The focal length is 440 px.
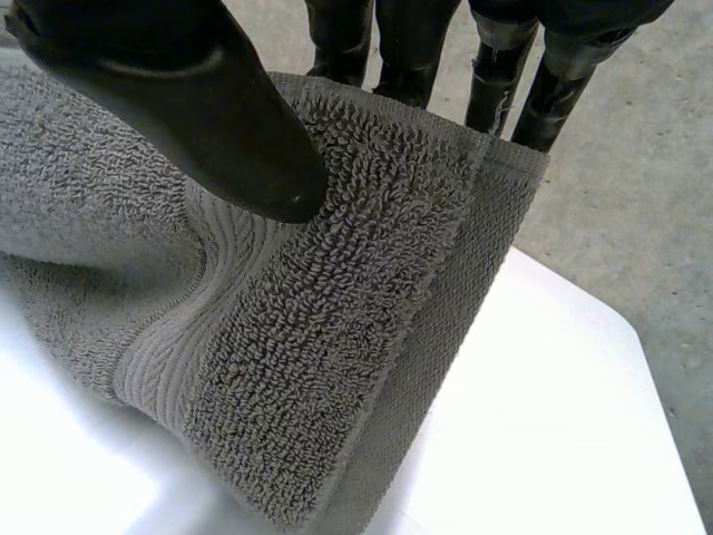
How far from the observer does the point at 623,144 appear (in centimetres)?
59.5

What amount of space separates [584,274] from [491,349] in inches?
11.79

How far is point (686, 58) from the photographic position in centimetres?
54.0

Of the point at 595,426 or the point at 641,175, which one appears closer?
the point at 595,426

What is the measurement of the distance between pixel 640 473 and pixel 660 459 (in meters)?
0.041

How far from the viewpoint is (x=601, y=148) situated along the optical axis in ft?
1.994

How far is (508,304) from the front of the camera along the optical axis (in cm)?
55.0

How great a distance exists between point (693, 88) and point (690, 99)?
13 millimetres

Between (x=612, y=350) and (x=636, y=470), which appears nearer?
(x=636, y=470)

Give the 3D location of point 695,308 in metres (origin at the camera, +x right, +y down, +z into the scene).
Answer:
(0.493, 0.064, 0.624)

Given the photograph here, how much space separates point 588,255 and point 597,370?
22.0cm

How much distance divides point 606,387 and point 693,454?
37.3 cm

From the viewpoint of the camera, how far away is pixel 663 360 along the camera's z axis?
0.664 m

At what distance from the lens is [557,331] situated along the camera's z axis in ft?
1.766

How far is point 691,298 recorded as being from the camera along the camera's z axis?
622mm

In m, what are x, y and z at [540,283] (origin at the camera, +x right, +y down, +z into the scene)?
(0.271, 0.028, 0.630)

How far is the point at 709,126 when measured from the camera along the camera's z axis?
552 millimetres

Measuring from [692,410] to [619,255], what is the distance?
0.274 metres

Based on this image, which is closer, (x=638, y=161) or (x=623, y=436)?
(x=623, y=436)

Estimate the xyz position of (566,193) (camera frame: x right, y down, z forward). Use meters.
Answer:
(0.315, -0.104, 0.644)

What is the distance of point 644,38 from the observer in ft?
1.801
